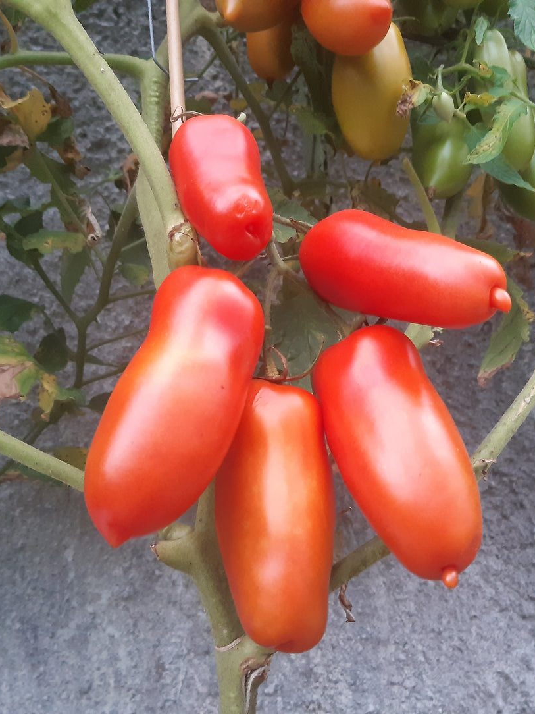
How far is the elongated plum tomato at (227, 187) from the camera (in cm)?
29.1
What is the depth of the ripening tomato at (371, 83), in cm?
43.6
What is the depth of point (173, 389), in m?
0.26
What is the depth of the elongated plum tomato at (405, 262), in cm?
30.4
